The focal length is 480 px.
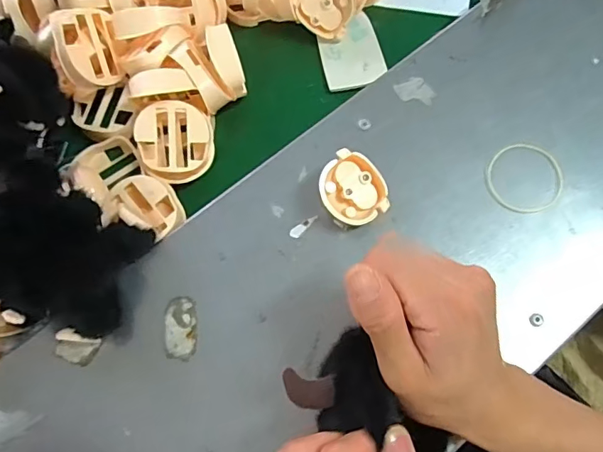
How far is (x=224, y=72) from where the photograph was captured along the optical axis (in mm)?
379

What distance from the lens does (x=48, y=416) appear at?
32.0 cm

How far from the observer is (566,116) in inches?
14.39

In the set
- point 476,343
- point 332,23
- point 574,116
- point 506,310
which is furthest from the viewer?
point 332,23

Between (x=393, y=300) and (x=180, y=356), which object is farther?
(x=180, y=356)

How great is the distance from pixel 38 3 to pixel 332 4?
23.3 centimetres

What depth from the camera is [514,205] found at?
13.58 inches

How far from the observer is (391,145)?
37.0 centimetres

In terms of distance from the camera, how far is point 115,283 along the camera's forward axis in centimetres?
34.3

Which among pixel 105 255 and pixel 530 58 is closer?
pixel 105 255

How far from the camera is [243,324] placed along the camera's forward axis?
33.1cm

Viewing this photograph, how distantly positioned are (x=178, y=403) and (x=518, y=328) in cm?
23.3

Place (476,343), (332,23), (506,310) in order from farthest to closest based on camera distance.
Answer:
(332,23) → (506,310) → (476,343)

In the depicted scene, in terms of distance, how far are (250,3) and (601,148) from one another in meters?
0.303

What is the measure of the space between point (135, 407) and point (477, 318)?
0.744ft

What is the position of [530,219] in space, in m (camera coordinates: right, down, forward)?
(0.167, -0.005, 0.341)

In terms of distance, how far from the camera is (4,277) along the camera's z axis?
1.067 ft

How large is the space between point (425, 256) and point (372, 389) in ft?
0.245

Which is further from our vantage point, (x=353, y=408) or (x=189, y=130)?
(x=189, y=130)

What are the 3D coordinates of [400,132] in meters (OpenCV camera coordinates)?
(0.077, -0.072, 0.373)

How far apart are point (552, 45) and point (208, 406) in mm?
381

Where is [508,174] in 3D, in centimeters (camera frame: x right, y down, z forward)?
(15.4, -3.8, 35.2)

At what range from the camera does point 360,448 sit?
0.227 metres
